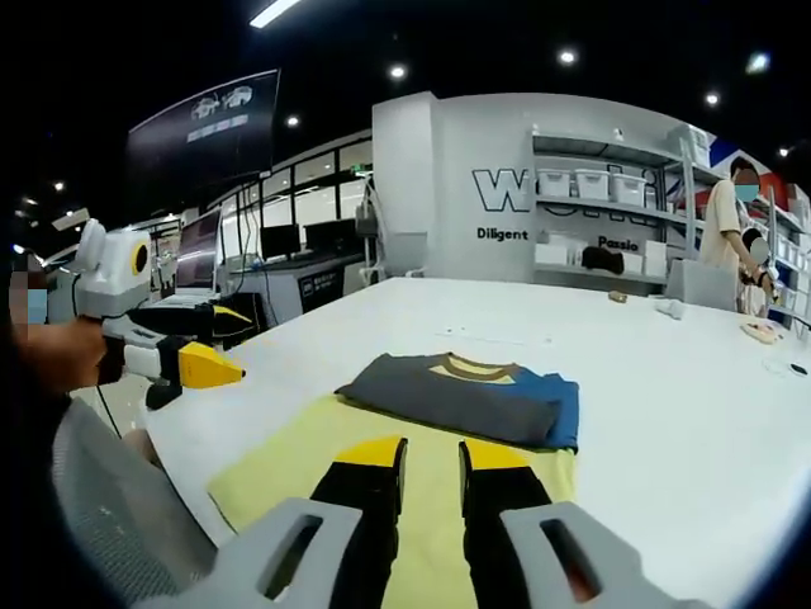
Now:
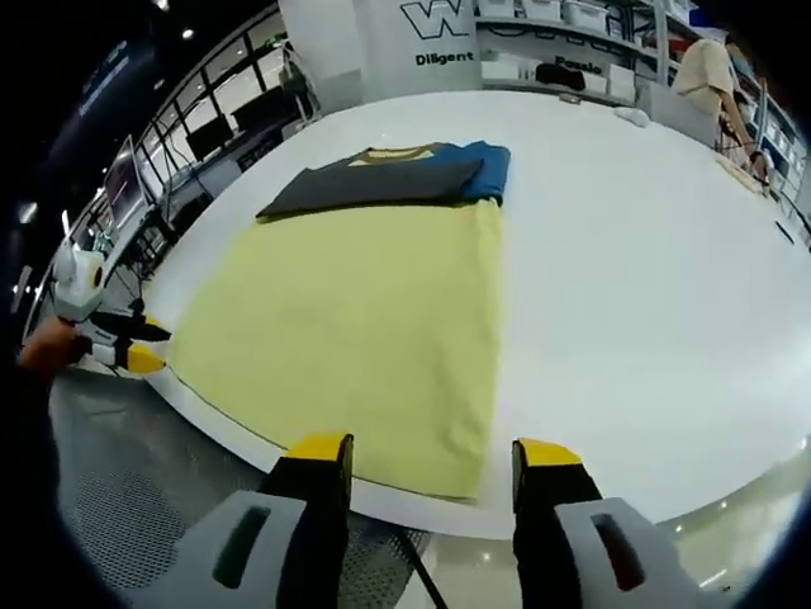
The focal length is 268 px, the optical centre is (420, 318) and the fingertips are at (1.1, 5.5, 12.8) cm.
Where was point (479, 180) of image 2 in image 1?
[559, 429]
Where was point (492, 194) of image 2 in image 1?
[570, 446]
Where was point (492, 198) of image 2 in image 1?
[569, 449]
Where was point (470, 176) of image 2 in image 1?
[552, 425]
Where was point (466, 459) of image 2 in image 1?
out of view
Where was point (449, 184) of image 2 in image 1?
[533, 431]
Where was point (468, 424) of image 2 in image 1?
out of view
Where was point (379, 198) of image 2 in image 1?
[466, 429]
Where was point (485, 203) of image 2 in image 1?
[564, 453]
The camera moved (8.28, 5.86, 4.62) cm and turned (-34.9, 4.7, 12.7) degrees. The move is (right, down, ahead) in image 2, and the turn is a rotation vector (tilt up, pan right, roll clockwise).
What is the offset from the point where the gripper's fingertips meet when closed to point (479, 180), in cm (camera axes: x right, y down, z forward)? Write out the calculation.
Same point in image 1: (559, 429)
Lens distortion: too large to triangulate
Depth ≈ 24.4 cm
Right of the camera ≈ 6.0 cm
Down from the camera ≈ -14.1 cm
Offset = (right, down, depth) - fingertips = (6.0, -14.1, 24.4) - (1.1, 5.5, 12.8) = (4.9, -19.6, 11.6) cm
Between the fingers? no
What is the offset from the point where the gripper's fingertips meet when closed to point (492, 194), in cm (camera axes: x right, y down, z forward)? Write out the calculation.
Same point in image 1: (570, 446)
Lens distortion: too large to triangulate
Depth ≈ 22.6 cm
Right of the camera ≈ 6.7 cm
Down from the camera ≈ -11.6 cm
Offset = (right, down, depth) - fingertips = (6.7, -11.6, 22.6) - (1.1, 5.5, 12.8) = (5.6, -17.1, 9.8) cm
Between the fingers? no
